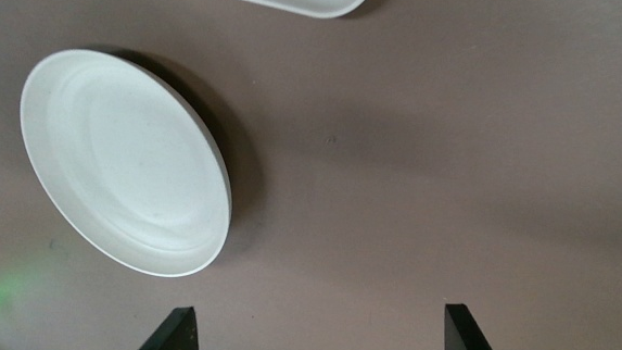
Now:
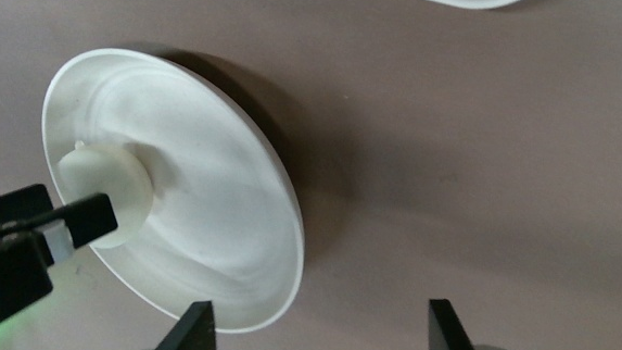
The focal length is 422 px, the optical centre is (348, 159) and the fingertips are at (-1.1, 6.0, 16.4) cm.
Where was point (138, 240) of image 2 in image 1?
[103, 209]
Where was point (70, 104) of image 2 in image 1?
[43, 97]
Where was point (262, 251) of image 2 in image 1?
[203, 210]
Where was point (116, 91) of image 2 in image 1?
[81, 85]
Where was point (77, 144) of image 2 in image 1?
[50, 128]
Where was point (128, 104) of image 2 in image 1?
[91, 95]
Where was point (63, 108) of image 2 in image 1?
[38, 100]
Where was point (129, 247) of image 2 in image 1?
[96, 215]
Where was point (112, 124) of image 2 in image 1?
[79, 111]
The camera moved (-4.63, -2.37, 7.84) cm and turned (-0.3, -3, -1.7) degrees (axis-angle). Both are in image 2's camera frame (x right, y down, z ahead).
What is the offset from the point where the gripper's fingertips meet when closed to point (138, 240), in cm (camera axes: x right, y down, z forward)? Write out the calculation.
Same point in image 1: (103, 209)
Lens distortion: small
Corrected for the turn = (103, 209) rotated by (0.3, 3, 1.7) degrees = (131, 199)
Parallax in y = 199 - 240 = -41 px
Pixels from centre = 199 - 159 = 40 px
Depth = (focal length × move down - pixels from centre × move ahead) / parallax = (422 × (-2.37) - 40 × 7.84) / (-41) = (-1000.14 - 313.6) / (-41) = -1313.74 / (-41) = 32.0 cm
Right of the camera ≈ -16.1 cm
Down from the camera ≈ 6.2 cm
Offset = (right, down, depth) - fingertips = (-16.1, 6.2, 32.0) - (-1.1, 6.0, 16.4) = (-15.0, 0.2, 15.6) cm
Between the fingers? no
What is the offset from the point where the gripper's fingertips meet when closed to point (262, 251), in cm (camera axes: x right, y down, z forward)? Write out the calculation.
Same point in image 1: (203, 210)
Lens distortion: small
Corrected for the turn = (203, 210) rotated by (0.3, 3, 1.7) degrees = (226, 203)
Parallax in y = 203 - 251 = -48 px
Pixels from centre = 203 - 159 = 44 px
Depth = (focal length × move down - pixels from centre × move ahead) / parallax = (422 × (-2.37) - 44 × 7.84) / (-48) = (-1000.14 - 344.96) / (-48) = -1345.1 / (-48) = 28.0 cm
Right of the camera = (x - centre x) × depth / focal length = (262 - 348) × 28.0 / 422 = -5.7 cm
Down from the camera = (y - centre y) × depth / focal length = (251 - 159) × 28.0 / 422 = 6.1 cm
Offset = (right, down, depth) - fingertips = (-5.7, 6.1, 28.0) - (-1.1, 6.0, 16.4) = (-4.6, 0.1, 11.6) cm
Between the fingers? no
